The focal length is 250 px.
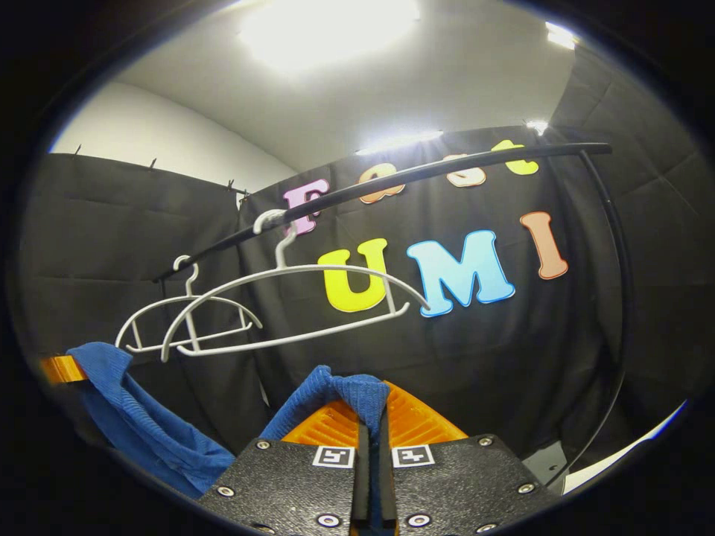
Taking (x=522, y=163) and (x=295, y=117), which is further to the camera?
(x=295, y=117)

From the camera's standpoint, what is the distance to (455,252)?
84.4 cm

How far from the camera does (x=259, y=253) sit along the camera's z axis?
1163 millimetres

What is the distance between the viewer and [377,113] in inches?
79.35

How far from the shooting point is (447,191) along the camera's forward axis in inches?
36.76

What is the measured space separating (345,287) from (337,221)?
0.37m

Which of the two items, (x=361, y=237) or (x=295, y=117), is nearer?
(x=361, y=237)

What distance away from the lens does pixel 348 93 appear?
1.69 meters

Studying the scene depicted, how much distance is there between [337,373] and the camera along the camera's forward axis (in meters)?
0.85

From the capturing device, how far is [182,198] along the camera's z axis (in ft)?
3.19

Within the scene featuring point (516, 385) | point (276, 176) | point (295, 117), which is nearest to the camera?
point (516, 385)

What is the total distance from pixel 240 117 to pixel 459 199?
2293 millimetres

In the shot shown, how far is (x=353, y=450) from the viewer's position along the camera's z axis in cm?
6.4

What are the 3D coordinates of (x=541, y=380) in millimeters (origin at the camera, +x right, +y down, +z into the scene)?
(695, 487, 610)

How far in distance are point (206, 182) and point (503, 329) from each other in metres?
1.72

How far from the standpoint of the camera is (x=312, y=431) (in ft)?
0.27

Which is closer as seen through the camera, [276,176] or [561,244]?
[561,244]

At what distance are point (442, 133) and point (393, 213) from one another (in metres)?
0.64

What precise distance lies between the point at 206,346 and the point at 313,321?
1.689 ft

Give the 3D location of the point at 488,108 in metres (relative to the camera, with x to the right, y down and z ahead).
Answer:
(1.422, -2.080, 1.791)

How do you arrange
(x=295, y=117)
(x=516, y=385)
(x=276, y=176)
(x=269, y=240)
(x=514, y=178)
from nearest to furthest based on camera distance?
1. (x=516, y=385)
2. (x=514, y=178)
3. (x=269, y=240)
4. (x=295, y=117)
5. (x=276, y=176)

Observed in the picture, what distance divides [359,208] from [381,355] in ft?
2.39

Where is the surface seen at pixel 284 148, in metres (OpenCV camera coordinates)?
(-0.882, -1.603, 2.413)
